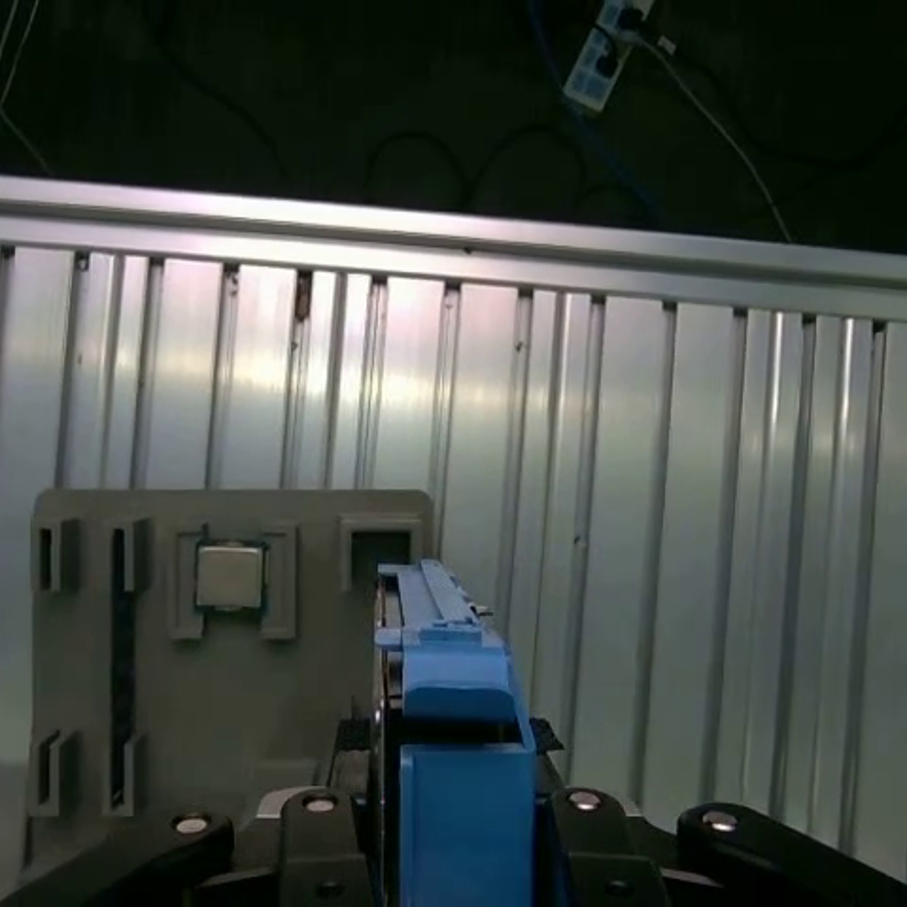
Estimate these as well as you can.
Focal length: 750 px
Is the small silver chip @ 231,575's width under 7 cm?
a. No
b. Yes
b
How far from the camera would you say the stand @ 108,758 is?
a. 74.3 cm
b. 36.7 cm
b
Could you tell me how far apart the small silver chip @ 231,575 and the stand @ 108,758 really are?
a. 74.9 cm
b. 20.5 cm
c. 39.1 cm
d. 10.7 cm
d
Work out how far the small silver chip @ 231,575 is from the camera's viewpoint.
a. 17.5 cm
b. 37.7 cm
b
